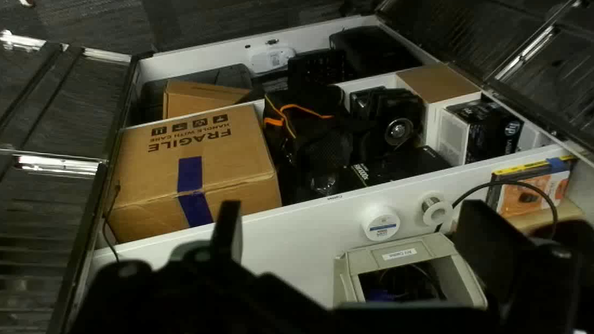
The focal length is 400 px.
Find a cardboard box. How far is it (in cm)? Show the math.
Position in the image: (191, 97)
Opposite edges: (164, 99), (239, 99)
Span in pixels = 239 - 164 = 75 px
Real span ≈ 19.7 cm
Distance from the camera = focal length × real span / span in pixels = 400 × 19.7 / 75 = 105.1 cm
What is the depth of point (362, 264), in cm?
69.5
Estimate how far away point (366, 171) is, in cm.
82.8
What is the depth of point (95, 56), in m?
1.283
